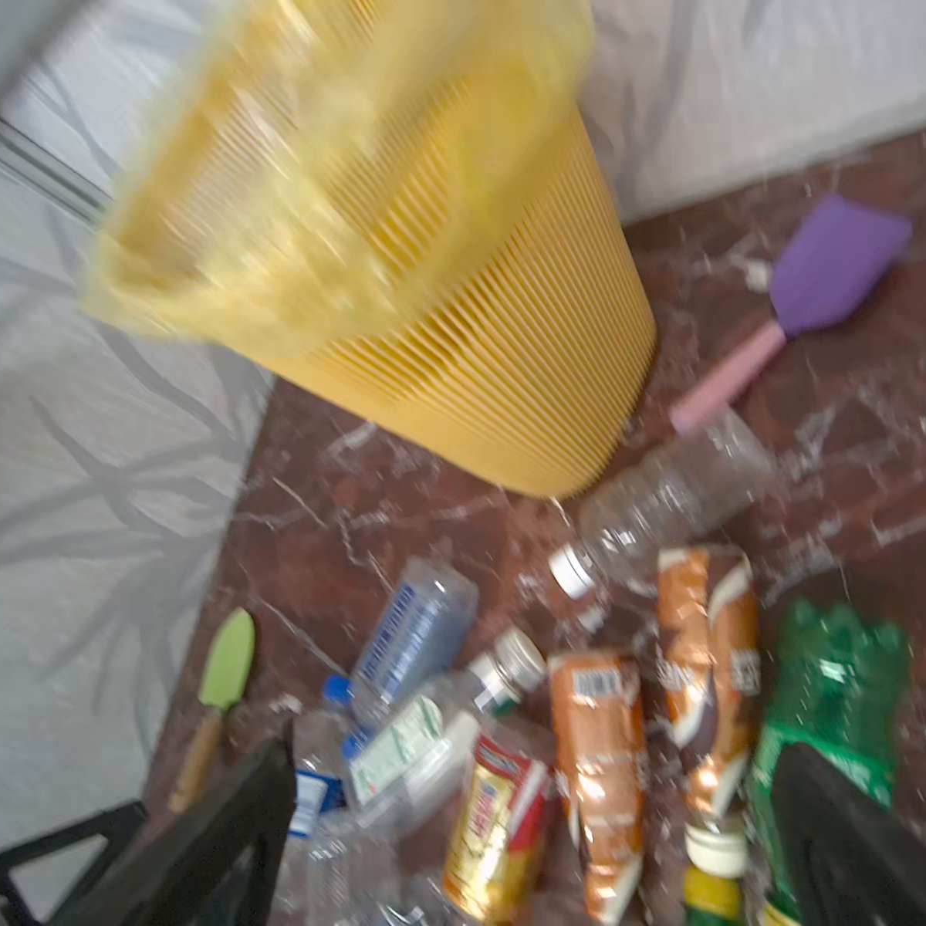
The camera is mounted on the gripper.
To centre the purple shovel at (847, 242) in the next shot, should the wrist yaw right or left? right
Moving the purple shovel at (847, 242) away from the photo's centre by pushing: which side is the pusher on, left or right? left
If this picture were rotated 90 degrees counterclockwise, which of the green bottle at (842, 660) or the purple shovel at (847, 242) would be further left? the purple shovel
